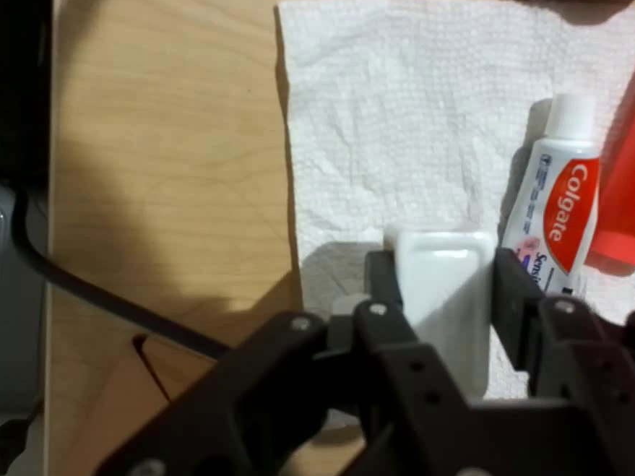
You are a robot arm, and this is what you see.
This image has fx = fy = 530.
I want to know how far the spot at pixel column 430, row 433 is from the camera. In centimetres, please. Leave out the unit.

7.8

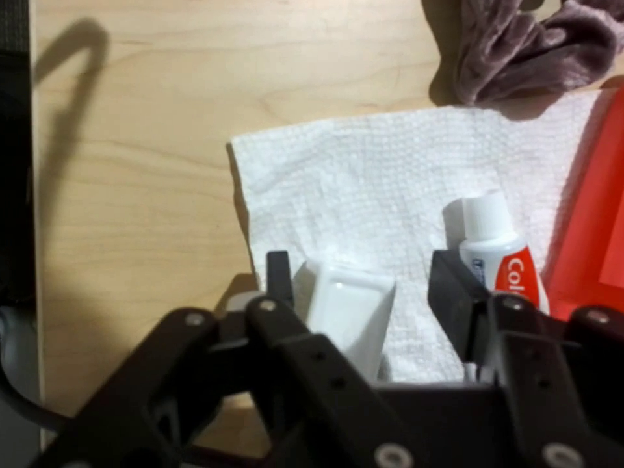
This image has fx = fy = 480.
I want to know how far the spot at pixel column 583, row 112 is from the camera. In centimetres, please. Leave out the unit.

21.4

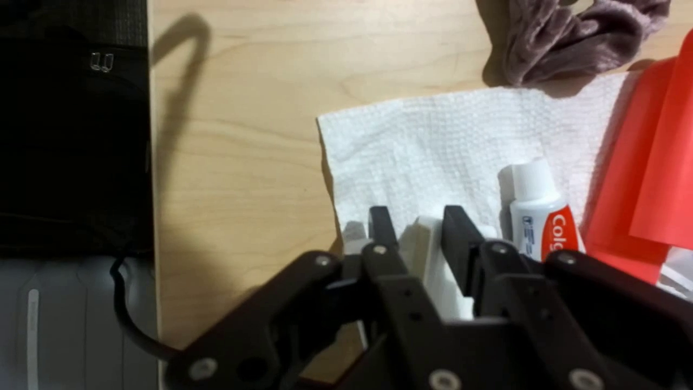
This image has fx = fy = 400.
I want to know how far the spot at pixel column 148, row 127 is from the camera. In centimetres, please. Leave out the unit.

65.8

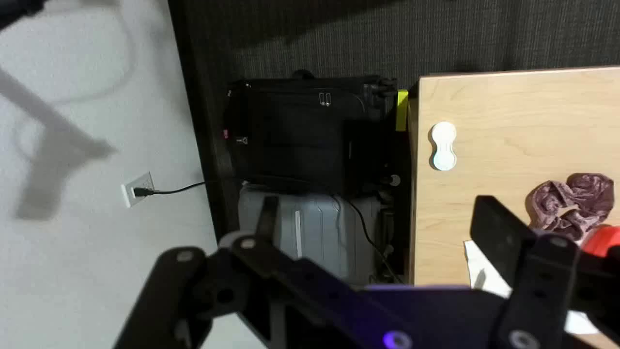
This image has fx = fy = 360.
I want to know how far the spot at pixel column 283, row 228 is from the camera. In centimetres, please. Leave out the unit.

125.0

